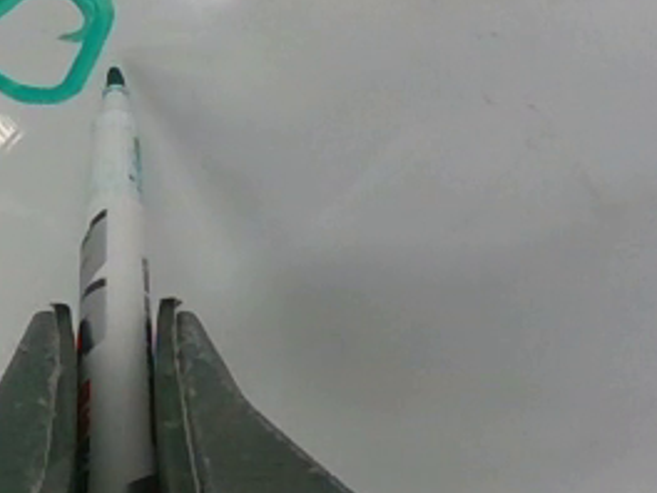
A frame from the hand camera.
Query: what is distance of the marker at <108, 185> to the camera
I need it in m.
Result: Around 0.159 m.
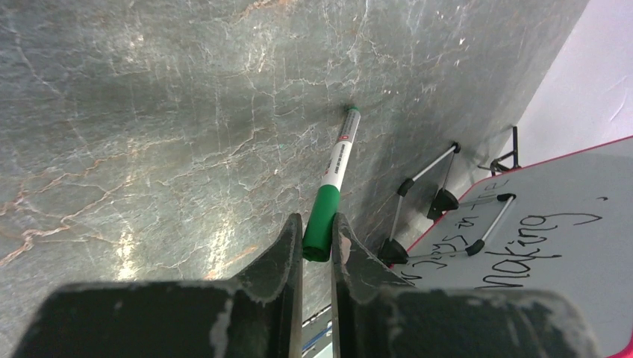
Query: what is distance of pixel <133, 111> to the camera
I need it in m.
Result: Around 0.129 m.
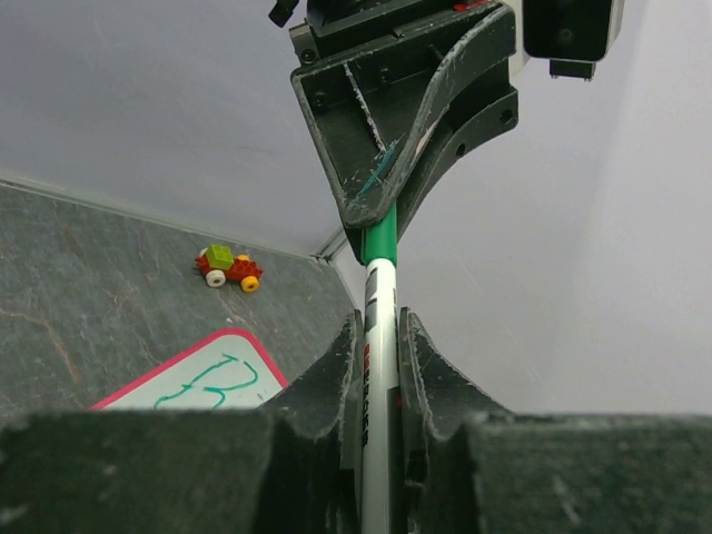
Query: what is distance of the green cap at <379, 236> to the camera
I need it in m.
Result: Around 0.167 m.
